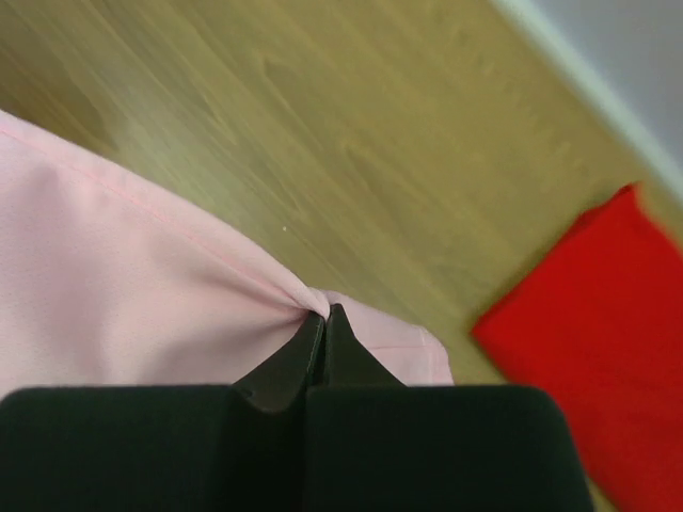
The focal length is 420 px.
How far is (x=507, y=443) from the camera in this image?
0.031 metres

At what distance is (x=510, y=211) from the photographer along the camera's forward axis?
0.397 metres

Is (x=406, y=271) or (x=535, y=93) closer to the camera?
(x=406, y=271)

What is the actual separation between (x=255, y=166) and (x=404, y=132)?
14.2 centimetres

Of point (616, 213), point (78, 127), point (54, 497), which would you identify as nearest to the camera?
point (54, 497)

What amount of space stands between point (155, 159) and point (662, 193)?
496mm

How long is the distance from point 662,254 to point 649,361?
0.321 feet

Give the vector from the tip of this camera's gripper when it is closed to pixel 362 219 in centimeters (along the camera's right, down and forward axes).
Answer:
(2.2, -5.4, 22.3)

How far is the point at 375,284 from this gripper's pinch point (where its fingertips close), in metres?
0.218

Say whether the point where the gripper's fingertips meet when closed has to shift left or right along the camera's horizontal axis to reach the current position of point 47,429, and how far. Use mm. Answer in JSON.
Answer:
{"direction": "left", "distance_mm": 17}

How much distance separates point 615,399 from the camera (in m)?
0.352

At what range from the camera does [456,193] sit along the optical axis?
390 millimetres

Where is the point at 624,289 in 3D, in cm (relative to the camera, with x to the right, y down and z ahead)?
(25.2, 2.8, 37.2)

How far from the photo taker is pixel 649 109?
0.420 m

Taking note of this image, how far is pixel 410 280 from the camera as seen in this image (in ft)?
1.214

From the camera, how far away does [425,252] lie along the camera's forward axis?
0.376 metres

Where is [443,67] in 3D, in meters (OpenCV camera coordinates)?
(0.097, -0.187, 0.410)

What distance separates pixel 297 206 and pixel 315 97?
105 mm

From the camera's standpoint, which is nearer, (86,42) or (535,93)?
(86,42)

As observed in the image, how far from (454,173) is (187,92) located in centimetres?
25.1

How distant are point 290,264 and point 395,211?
105mm

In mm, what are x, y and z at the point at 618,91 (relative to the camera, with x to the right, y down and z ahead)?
(284, -173, 430)

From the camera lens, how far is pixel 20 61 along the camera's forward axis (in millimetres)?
344

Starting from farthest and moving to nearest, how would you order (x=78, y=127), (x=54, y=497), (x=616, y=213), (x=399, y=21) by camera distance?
1. (x=399, y=21)
2. (x=616, y=213)
3. (x=78, y=127)
4. (x=54, y=497)

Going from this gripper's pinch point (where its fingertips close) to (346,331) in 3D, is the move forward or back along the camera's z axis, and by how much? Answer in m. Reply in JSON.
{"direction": "back", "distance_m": 0.032}

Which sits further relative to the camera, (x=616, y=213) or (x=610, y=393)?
(x=616, y=213)

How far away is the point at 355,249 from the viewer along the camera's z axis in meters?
0.366
